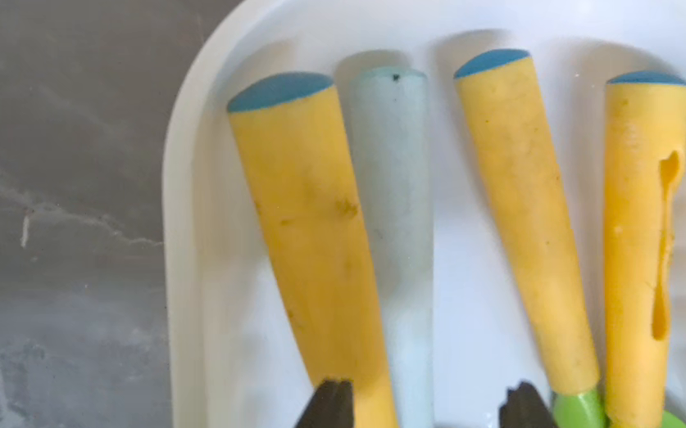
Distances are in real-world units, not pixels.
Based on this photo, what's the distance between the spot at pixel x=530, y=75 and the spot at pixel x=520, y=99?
8 mm.
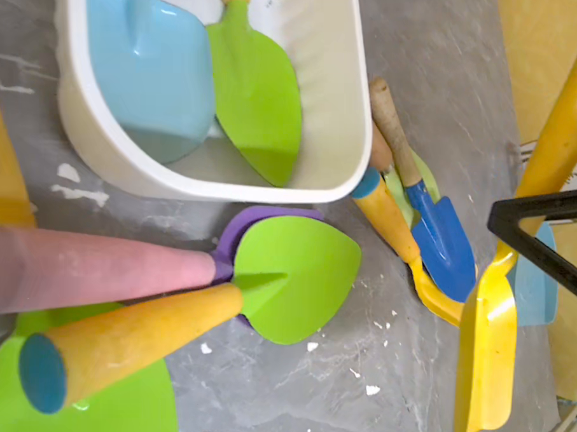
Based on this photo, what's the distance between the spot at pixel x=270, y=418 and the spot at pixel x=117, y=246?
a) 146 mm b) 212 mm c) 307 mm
a
